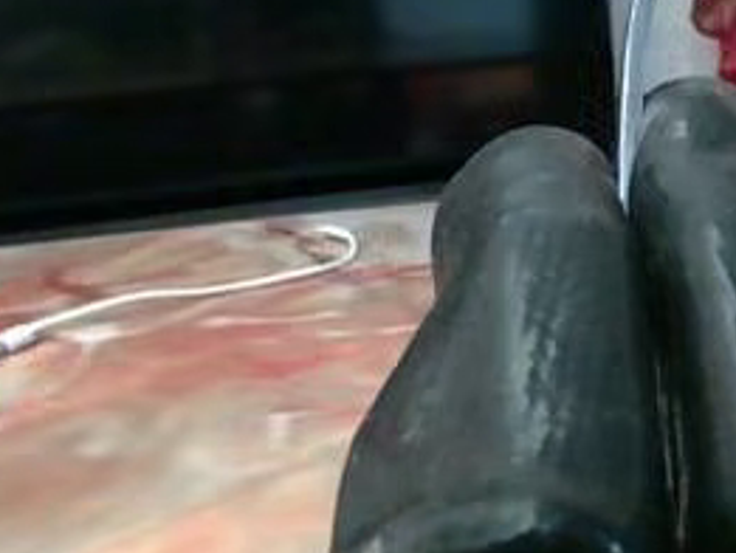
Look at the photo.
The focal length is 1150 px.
<question>dist pixel <294, 438> to pixel <167, 323>? Use cm.</question>
<answer>about 19.1 cm</answer>
<question>Work out how far pixel <15, 308> is from the camera's viewpoint. Use cm.</question>
<answer>about 71.8 cm</answer>
<question>I'd like the distance from the camera to pixel <232, 421>. Use cm.</question>
<answer>about 50.9 cm</answer>
<question>What's the camera's distance to pixel <167, 323>? Use cm.</question>
<answer>about 65.4 cm</answer>
